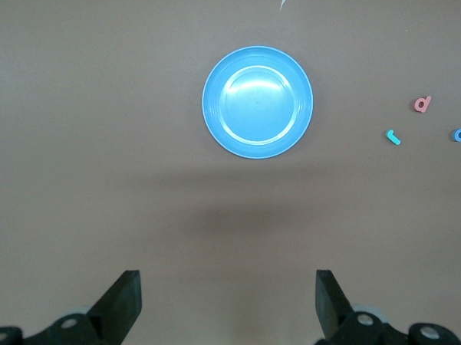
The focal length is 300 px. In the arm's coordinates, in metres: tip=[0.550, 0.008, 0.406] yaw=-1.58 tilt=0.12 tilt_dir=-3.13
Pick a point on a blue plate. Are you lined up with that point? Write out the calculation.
Blue plate: pixel (258, 97)
Where the gripper would land: (241, 153)
Offset right in the picture ≈ 0.032 m
Offset up in the picture ≈ 0.099 m
Picture right, in the arm's axes = (cos(yaw), sin(yaw)) = (cos(-1.58), sin(-1.58)) = (-0.009, -1.000)
Picture up, in the arm's axes = (-sin(yaw), cos(yaw)) = (1.000, -0.009)
Move = offset right · picture right + offset up · picture up = 0.032 · (-0.009, -1.000) + 0.099 · (1.000, -0.009) = (0.099, -0.033) m
Goal = tip + move = (0.550, 0.008) + (0.099, -0.033) = (0.649, -0.025) m
Length of the move = √(0.099² + (-0.033)²) = 0.104 m
Lined up (within 0.02 m)? 0.104 ≥ 0.02, so no
